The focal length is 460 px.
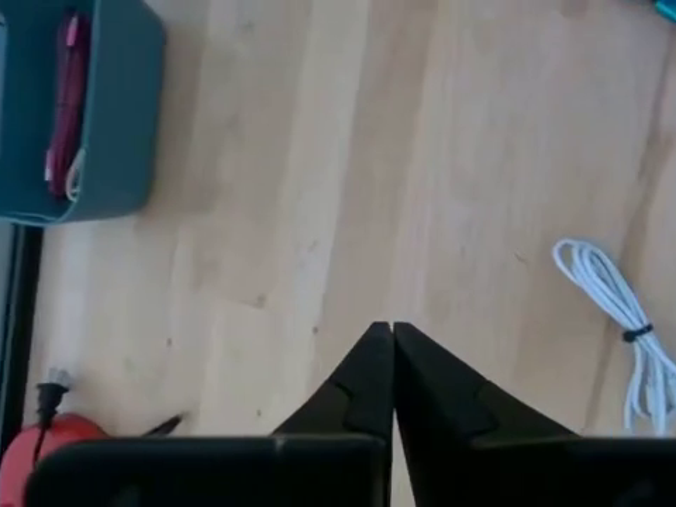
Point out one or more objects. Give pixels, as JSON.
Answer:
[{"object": "white cable", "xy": [631, 338]}]

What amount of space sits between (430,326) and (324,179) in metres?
0.131

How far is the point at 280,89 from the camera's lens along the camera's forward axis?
0.353 m

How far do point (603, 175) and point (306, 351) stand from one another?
234 millimetres

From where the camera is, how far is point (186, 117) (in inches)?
15.19

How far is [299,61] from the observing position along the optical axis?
1.139 feet

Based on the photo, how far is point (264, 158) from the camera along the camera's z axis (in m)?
0.359

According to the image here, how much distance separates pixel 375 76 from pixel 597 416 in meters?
0.267

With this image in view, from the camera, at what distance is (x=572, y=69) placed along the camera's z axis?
10.98 inches

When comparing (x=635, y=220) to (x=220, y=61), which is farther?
(x=220, y=61)

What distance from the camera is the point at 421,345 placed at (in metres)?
0.091

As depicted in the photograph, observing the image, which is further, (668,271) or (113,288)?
(113,288)

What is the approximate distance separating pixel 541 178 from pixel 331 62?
17.1cm

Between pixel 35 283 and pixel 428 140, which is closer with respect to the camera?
pixel 428 140

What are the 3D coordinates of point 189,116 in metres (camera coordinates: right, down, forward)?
(-0.125, -0.115, 0.385)

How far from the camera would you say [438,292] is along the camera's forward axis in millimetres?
311

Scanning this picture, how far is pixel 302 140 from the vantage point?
347 mm

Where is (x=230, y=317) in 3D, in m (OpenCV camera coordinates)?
(-0.088, 0.052, 0.372)
